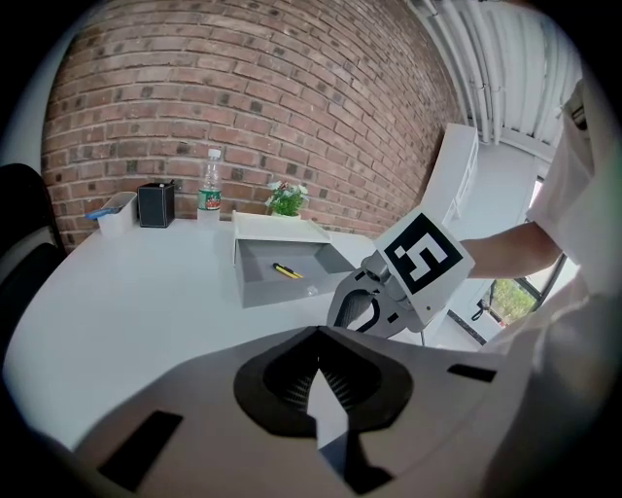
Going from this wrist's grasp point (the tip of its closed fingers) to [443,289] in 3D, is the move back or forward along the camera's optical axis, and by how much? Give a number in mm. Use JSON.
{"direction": "back", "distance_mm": 21}

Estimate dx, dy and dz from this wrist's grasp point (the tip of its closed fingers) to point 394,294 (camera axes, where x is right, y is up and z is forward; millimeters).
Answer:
(74, 9, 27)

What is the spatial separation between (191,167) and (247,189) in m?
0.20

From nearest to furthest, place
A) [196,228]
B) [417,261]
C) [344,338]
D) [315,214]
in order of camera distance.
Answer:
[344,338], [417,261], [196,228], [315,214]

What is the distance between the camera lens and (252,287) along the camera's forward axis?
19.4cm

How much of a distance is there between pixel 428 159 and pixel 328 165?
1035 mm

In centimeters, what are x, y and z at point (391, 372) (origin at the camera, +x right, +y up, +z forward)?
(3.0, -4.7, 4.4)

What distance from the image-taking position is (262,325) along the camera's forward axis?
19.9 cm

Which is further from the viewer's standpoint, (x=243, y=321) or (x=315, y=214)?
(x=315, y=214)

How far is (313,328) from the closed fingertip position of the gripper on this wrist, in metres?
0.01

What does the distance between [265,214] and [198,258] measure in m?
0.34

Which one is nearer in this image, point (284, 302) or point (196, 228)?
point (284, 302)

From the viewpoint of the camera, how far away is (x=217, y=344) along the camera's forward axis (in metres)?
0.15

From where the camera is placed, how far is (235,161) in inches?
16.15

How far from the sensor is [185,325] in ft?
0.49

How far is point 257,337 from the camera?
0.18 metres

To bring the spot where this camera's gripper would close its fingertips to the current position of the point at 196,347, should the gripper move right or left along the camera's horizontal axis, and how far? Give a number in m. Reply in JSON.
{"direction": "left", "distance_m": 0.153}

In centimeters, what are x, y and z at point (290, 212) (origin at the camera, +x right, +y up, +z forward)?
(-8.1, 13.1, 48.4)

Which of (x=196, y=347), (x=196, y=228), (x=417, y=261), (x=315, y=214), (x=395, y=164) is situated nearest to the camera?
(x=417, y=261)

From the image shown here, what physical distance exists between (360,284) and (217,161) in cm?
45.2

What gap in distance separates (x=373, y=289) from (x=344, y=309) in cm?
5.3

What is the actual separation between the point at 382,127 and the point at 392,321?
2.950 feet

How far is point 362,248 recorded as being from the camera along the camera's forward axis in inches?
25.77

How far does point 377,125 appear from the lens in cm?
57.8

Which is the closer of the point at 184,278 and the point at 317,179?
the point at 184,278

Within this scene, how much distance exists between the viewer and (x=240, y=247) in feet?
0.95

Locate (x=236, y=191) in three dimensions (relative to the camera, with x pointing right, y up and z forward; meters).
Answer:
(-0.273, 0.213, 0.463)
